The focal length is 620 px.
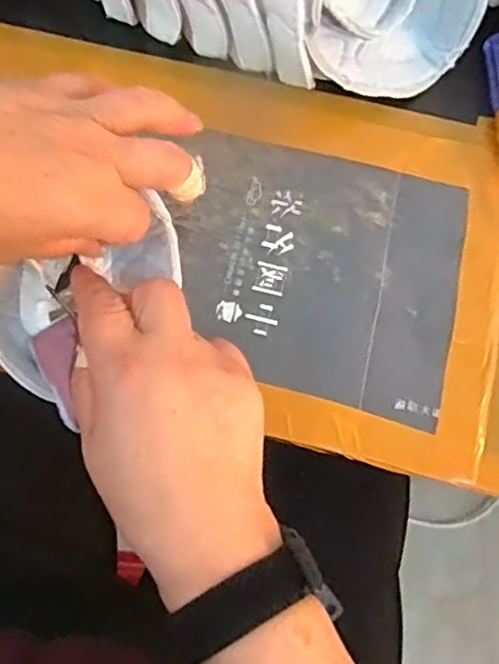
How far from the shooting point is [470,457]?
34.3 centimetres

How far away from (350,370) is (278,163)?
0.412 feet

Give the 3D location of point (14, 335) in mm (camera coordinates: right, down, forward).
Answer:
(-120, 1, 300)

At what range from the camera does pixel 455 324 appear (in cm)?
35.9

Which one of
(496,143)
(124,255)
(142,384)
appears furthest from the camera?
(496,143)

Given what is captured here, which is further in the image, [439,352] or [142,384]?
[439,352]

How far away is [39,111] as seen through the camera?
25.3cm

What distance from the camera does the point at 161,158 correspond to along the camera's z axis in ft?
0.928

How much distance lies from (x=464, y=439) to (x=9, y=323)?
0.240 meters

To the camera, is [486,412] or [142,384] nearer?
[142,384]

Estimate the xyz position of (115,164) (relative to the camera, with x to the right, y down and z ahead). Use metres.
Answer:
(-0.061, -0.076, 0.269)

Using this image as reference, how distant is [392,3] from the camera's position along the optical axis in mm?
367

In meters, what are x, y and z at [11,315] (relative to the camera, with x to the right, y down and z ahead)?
(-0.124, -0.009, 0.305)

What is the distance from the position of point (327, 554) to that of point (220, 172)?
0.332 metres

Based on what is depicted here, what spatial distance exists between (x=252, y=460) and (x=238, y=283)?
0.101m

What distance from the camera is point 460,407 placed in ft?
1.142

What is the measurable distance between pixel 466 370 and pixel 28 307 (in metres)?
0.232

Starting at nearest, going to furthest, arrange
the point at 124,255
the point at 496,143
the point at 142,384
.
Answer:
the point at 142,384
the point at 124,255
the point at 496,143

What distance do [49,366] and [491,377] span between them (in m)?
0.231

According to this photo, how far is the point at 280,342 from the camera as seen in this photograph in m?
0.342

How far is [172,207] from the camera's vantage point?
35.1 cm

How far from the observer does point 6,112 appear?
244mm
